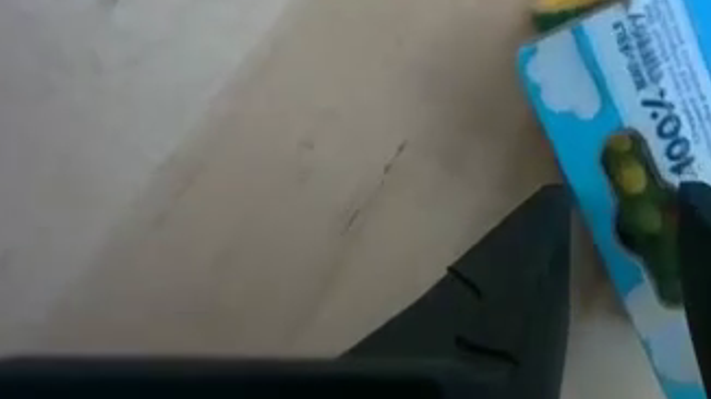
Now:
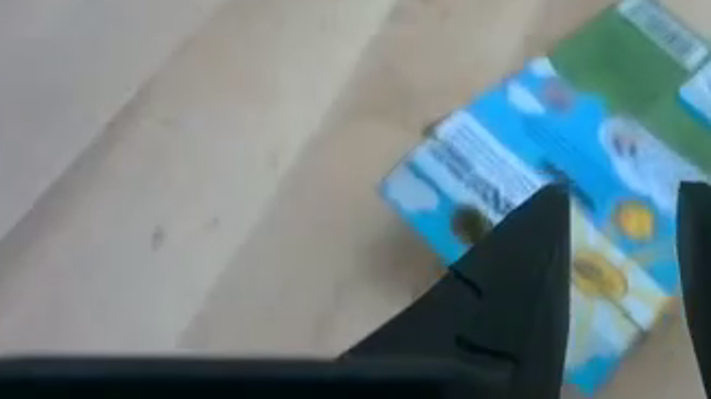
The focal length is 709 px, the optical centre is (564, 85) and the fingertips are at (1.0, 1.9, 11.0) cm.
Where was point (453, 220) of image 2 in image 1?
[607, 146]
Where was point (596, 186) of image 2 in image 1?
out of view
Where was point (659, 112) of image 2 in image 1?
out of view
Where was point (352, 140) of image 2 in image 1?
out of view
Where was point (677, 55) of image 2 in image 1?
out of view
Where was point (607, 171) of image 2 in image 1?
out of view
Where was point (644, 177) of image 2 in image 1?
out of view
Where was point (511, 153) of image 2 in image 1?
[704, 66]
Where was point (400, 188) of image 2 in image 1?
[550, 67]
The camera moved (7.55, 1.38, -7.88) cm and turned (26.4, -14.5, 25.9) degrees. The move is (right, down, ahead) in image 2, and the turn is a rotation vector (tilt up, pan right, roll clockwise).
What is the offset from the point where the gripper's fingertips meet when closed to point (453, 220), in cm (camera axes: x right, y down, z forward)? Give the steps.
In image 1: (607, 146)
Lens distortion: small
Without the rotation = (607, 146) rotated by (-26.4, 14.5, -25.9) degrees = (926, 440)
Parallax in x = 926 - 453 = 473 px
Pixels from centre = 926 - 564 = 362 px
Depth = (focal length * move right - pixels from centre * move ahead) / parallax = (709 * 7.55 - 362 * (-7.88)) / 473 = (5352.95 - (-2852.56)) / 473 = 8205.51 / 473 = 17.3 cm
Right of the camera = (x - centre x) * depth / focal length = (453 - 564) * 17.3 / 709 = -2.7 cm
Down from the camera = (y - centre y) * depth / focal length = (220 - 85) * 17.3 / 709 = 3.3 cm
Offset = (right, down, depth) - fingertips = (-2.7, 3.3, 17.3) - (1.0, 1.9, 11.0) = (-3.7, 1.4, 6.3) cm
If I closed now, would that point be between the fingertips? no
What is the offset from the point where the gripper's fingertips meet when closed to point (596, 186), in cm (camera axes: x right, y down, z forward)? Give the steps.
In image 1: out of view, so can't triangulate
Estimated depth ≈ 18.6 cm
Right of the camera = (x - centre x) * depth / focal length = (596 - 564) * 18.6 / 709 = 0.8 cm
Down from the camera = (y - centre y) * depth / focal length = (186 - 85) * 18.6 / 709 = 2.6 cm
Offset = (right, down, depth) - fingertips = (0.8, 2.6, 18.6) - (1.0, 1.9, 11.0) = (-0.2, 0.7, 7.6) cm
If I closed now, would that point be between the fingertips? no
